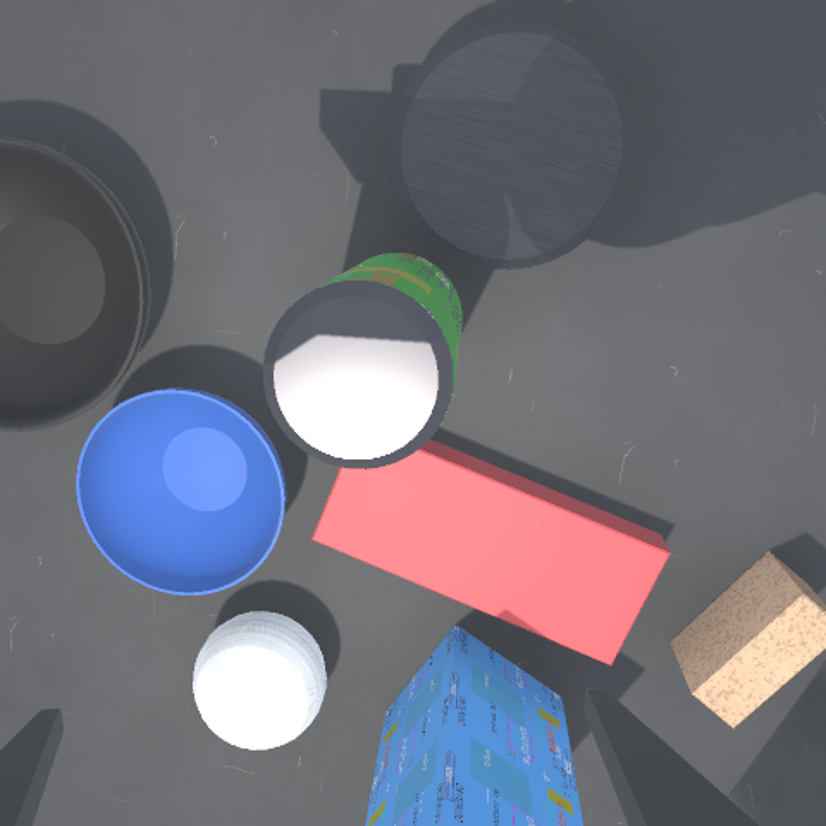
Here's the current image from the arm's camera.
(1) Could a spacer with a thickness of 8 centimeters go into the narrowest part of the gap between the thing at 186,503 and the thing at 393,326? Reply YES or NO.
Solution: NO
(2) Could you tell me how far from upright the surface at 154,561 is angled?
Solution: about 23 degrees
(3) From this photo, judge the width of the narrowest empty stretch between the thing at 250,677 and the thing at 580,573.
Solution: about 4 centimeters
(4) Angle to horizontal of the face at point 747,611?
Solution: about 90 degrees
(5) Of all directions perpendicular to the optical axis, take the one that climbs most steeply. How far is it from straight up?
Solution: about 76 degrees
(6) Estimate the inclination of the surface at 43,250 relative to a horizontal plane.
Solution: about 0 degrees
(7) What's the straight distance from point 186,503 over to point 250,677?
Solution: about 8 centimeters
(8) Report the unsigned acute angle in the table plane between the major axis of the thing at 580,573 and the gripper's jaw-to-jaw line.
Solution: about 22 degrees
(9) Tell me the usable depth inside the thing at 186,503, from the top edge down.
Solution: about 4 centimeters
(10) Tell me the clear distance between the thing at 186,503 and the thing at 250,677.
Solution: about 2 centimeters
